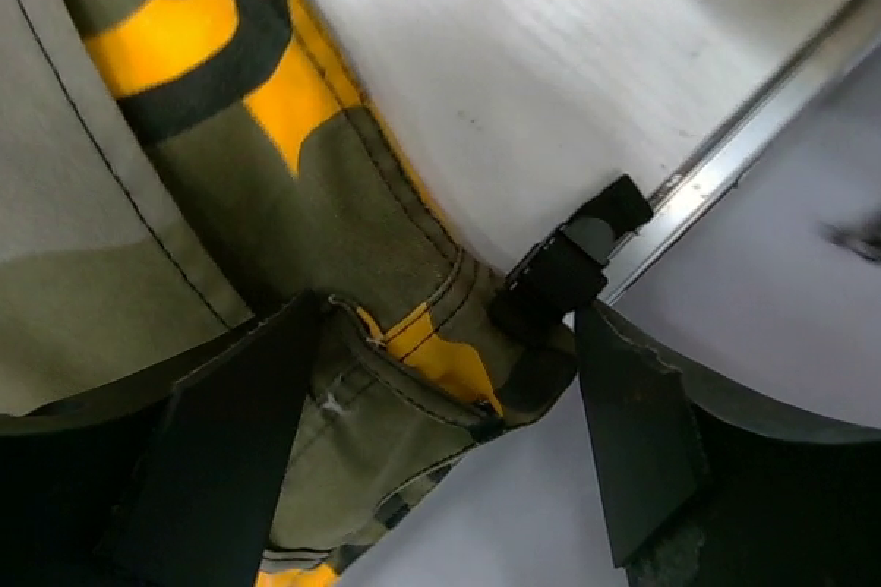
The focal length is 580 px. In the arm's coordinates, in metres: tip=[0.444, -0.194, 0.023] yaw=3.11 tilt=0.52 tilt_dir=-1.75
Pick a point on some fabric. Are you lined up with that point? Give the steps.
Fabric: pixel (229, 81)
Spot straight below the gripper: (444, 308)
Offset right in the picture ~ -0.046 m
Offset up in the picture ~ 0.058 m
Picture right, in the arm's axes = (cos(yaw), sin(yaw)) = (cos(3.11), sin(3.11)) = (-1.000, 0.032)
Picture up, in the arm's axes = (-sin(yaw), cos(yaw)) = (-0.032, -1.000)
Move = offset right * picture right + offset up * picture up = -0.046 * (-1.000, 0.032) + 0.058 * (-0.032, -1.000) = (0.044, -0.059) m
New position = tip + move = (0.444, -0.194) + (0.044, -0.059) = (0.488, -0.253) m
Distance to move = sqrt(0.044**2 + (-0.059)**2) = 0.074 m
Lined up (within 0.02 m)? 0.074 >= 0.02, so no
